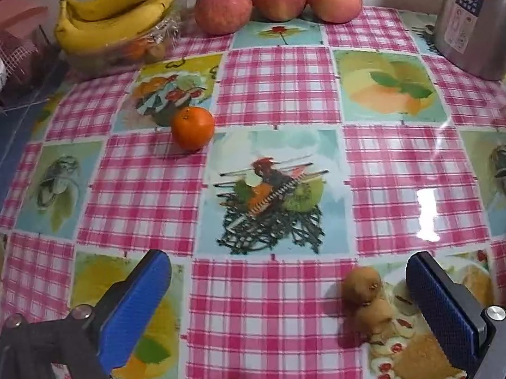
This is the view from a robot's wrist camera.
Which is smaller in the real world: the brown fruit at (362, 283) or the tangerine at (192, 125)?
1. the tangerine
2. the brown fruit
2. the brown fruit
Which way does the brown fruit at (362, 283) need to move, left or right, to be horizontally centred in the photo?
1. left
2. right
1. left
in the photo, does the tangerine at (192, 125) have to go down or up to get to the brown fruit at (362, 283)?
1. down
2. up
1. down
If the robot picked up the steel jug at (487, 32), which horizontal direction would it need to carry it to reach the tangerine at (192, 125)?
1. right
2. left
2. left
